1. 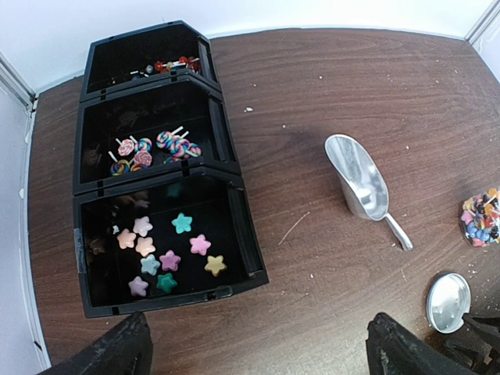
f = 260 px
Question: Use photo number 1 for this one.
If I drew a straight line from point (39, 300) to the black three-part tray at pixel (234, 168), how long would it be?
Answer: Roughly 31.9 cm

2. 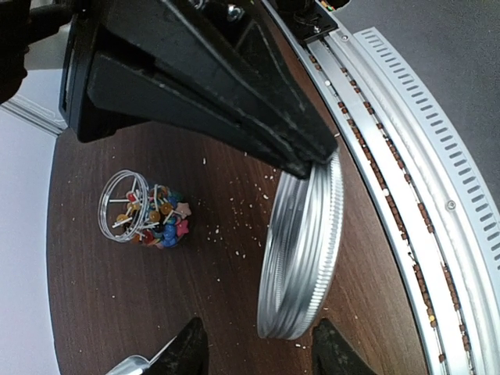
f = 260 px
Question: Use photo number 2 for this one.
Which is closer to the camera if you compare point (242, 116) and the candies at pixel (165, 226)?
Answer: Point (242, 116)

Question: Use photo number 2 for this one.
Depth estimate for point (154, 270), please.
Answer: Roughly 35.3 cm

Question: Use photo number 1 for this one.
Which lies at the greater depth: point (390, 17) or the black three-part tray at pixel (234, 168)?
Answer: Point (390, 17)

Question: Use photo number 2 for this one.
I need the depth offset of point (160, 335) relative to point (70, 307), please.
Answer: Roughly -10.0 cm

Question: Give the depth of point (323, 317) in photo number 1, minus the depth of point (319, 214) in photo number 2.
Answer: 20.9 cm

